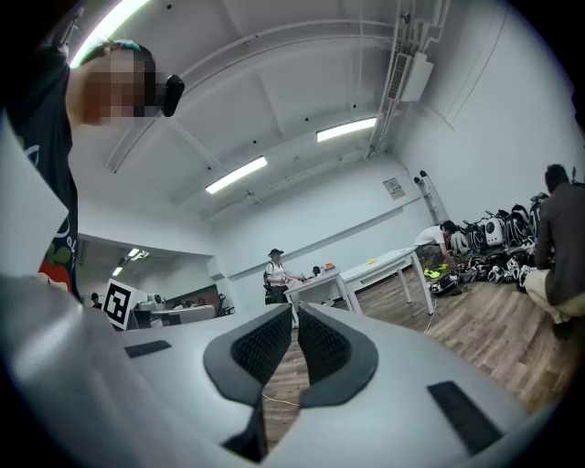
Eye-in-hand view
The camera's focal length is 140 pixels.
- Need depth of the table at (x=389, y=263) from the camera.
- 117 cm.
